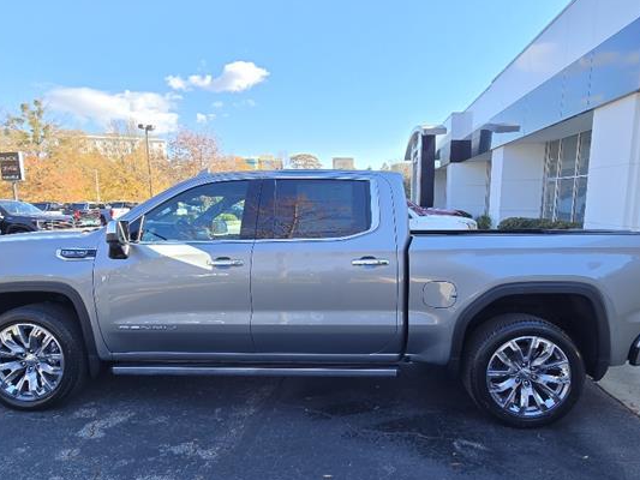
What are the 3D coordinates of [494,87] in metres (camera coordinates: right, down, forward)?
(7.08, -6.23, 17.14)

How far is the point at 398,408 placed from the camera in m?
3.38

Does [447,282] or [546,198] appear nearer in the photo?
[447,282]

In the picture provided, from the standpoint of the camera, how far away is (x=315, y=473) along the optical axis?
256 cm

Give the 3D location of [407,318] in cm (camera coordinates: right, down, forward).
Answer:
(65, 58, 308)

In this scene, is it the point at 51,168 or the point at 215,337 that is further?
the point at 51,168

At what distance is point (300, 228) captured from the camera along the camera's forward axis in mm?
3177

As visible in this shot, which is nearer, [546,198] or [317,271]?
[317,271]

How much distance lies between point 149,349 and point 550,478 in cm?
290

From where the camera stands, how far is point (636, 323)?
9.86 ft

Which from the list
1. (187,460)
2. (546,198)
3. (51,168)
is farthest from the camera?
(51,168)

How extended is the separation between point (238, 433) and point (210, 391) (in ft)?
2.56

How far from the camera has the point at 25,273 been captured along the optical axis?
315 cm

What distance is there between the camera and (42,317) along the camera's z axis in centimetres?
320

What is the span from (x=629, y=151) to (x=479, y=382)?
6.82 m

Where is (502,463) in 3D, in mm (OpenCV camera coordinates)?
(1172, 1441, 2678)

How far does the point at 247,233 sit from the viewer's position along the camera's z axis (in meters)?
3.19

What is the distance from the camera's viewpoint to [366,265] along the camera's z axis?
3029 millimetres

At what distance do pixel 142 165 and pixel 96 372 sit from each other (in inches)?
1835

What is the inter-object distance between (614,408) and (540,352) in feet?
3.23

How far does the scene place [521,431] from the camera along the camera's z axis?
306cm

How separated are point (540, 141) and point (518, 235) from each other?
12512 mm

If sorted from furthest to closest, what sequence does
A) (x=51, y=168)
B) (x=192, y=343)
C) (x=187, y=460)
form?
(x=51, y=168) > (x=192, y=343) > (x=187, y=460)
